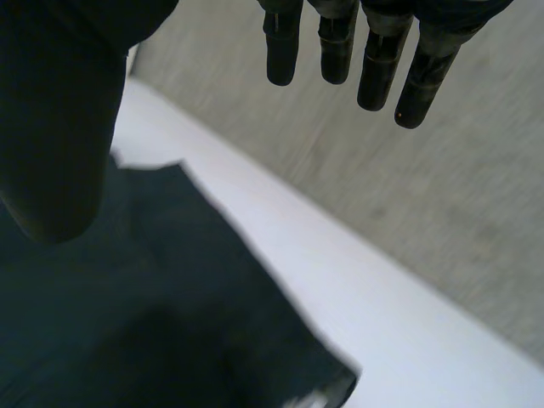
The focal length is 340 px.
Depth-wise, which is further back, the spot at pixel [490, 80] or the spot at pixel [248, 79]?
spot at pixel [248, 79]
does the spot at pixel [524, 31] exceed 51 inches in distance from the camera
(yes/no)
no
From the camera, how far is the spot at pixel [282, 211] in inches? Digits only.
26.8
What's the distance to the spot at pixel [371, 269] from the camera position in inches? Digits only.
25.3
